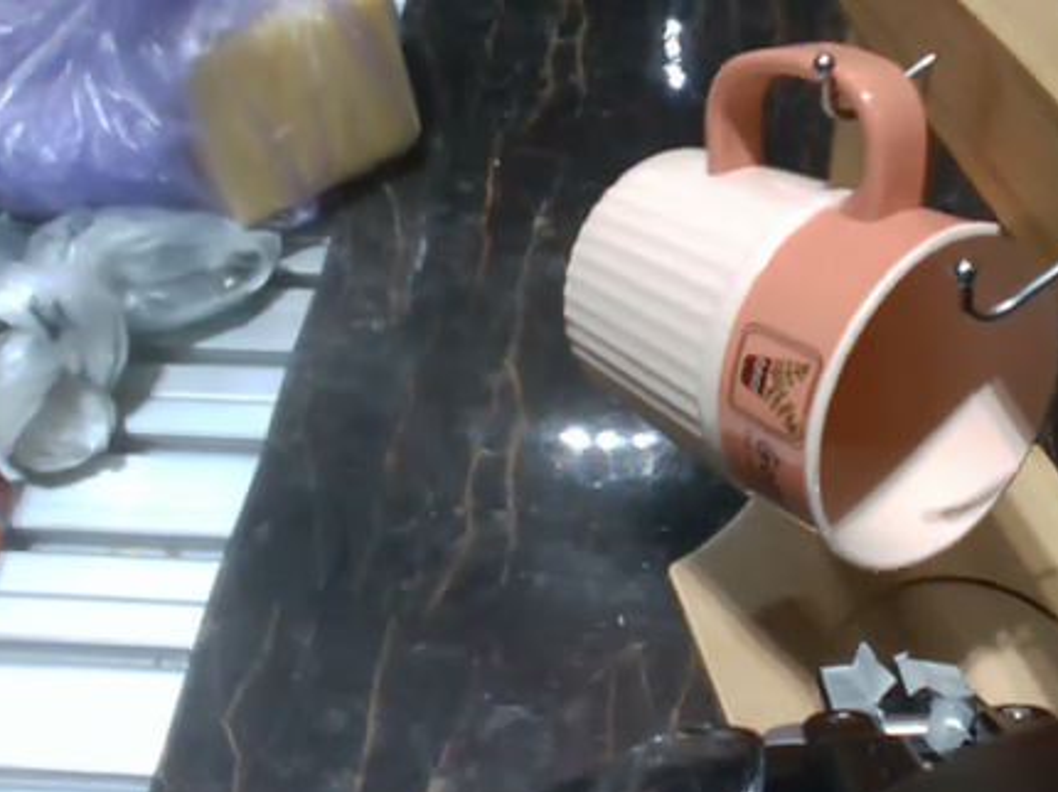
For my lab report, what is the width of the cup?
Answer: Around 0.082 metres.
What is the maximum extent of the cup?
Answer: Around 0.122 metres.
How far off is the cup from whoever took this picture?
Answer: Around 0.235 metres.
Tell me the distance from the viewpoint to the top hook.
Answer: Around 0.232 metres.
